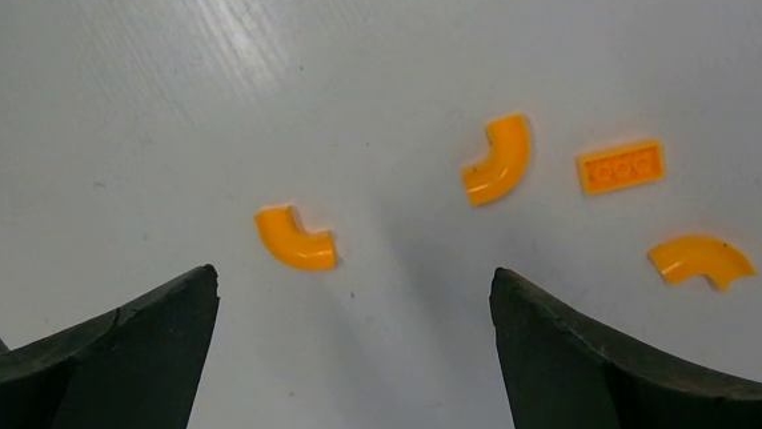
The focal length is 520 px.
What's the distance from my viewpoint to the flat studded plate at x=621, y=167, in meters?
0.218
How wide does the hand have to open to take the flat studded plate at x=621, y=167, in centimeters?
1.7
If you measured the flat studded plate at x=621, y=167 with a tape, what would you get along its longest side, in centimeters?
3.4
